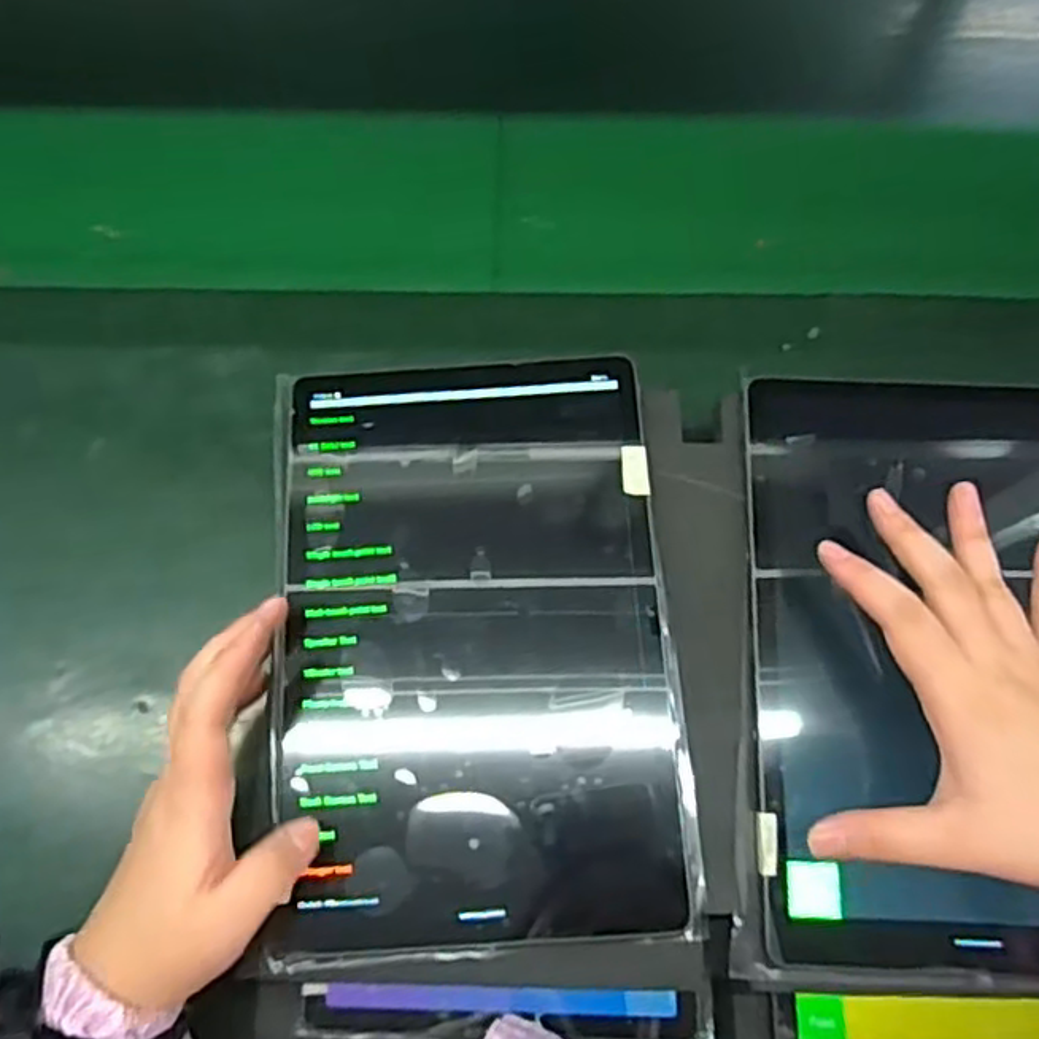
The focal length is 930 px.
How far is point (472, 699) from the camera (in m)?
0.401
